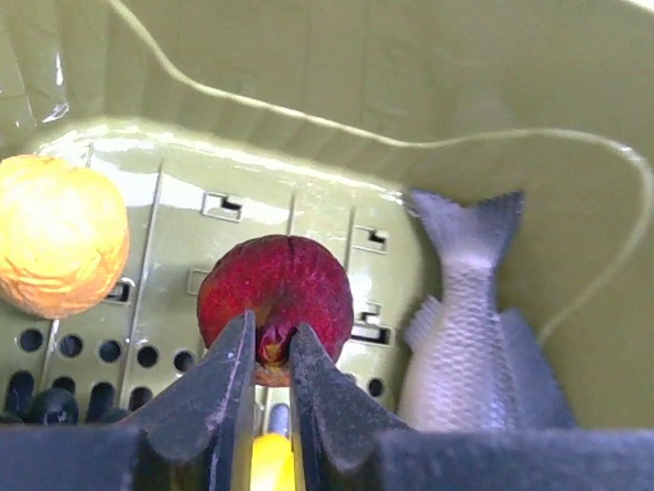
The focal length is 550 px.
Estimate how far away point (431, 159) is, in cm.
25.2
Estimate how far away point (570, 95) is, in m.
0.19
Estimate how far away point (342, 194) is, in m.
0.28
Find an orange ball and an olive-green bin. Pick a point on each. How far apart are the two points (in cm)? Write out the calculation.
Orange ball: pixel (44, 211), depth ~ 17.6 cm
Olive-green bin: pixel (276, 88), depth ~ 21.5 cm
Offset across the image ~ 9.0 cm
Depth offset = 21.5 - 17.6 = 3.9 cm
Distance = sqrt(offset across the image**2 + depth offset**2) = sqrt(9.0**2 + 3.9**2) = 9.8 cm
